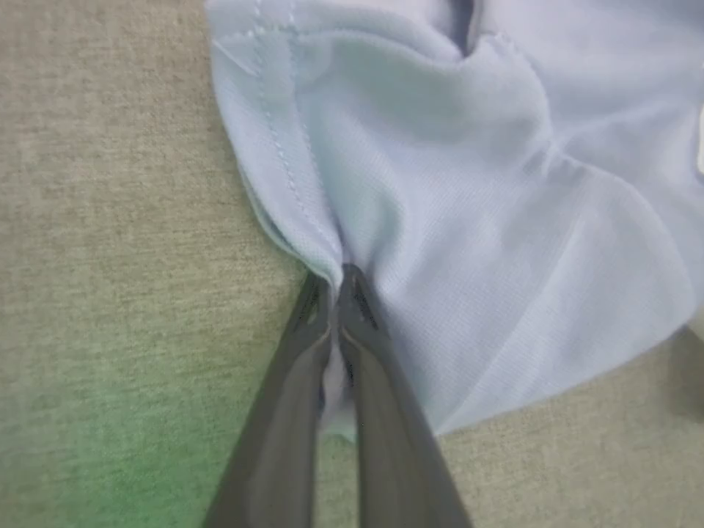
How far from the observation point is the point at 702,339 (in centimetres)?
12.9

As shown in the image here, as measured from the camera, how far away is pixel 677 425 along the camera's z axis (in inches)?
4.92

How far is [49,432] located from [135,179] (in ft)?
0.19

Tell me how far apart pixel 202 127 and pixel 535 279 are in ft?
0.30

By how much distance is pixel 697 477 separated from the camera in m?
0.13

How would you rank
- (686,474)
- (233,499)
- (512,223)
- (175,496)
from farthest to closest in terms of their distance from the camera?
(686,474)
(512,223)
(175,496)
(233,499)

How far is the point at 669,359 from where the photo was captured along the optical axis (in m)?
0.12

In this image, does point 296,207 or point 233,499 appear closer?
point 233,499

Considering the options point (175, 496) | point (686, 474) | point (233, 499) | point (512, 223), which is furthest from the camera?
point (686, 474)

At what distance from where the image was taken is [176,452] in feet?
0.25

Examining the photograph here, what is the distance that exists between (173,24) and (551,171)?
0.11 meters

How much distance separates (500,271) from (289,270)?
5.4 cm

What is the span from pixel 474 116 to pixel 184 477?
0.11 meters

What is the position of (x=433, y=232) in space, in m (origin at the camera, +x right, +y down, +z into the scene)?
(0.021, -0.009, 0.096)

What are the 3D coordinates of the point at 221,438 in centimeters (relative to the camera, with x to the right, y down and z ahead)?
(-3.0, 4.0, 8.0)

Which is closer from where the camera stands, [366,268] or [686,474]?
[366,268]

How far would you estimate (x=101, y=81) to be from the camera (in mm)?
77

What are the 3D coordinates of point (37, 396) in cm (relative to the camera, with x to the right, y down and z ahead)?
(-6.7, 2.8, 7.0)

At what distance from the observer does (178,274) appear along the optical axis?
3.11 inches

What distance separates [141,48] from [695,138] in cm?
17.6

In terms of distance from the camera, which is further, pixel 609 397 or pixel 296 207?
pixel 609 397

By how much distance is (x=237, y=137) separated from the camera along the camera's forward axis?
82 mm

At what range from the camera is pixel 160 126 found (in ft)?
0.26
